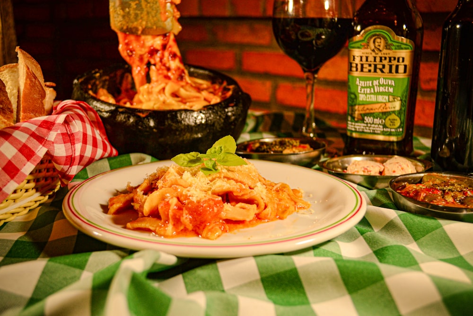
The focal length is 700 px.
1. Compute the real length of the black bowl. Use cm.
The maximum extent of the black bowl is roughly 20.9 cm.
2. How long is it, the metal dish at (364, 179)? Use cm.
Judging from the image, the metal dish at (364, 179) is about 12.2 cm long.
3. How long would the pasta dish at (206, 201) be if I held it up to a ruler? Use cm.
Along its longest axis, the pasta dish at (206, 201) measures 18.0 cm.
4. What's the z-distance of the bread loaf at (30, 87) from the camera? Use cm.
The range from the camera to the bread loaf at (30, 87) is 71.4 cm.
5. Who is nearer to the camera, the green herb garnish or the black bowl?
Comparing the green herb garnish and the black bowl, the smaller distance from the camera belongs to the green herb garnish.
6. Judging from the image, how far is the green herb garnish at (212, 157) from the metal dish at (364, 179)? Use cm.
Taking depth into account, the green herb garnish at (212, 157) and the metal dish at (364, 179) are 17.9 cm apart.
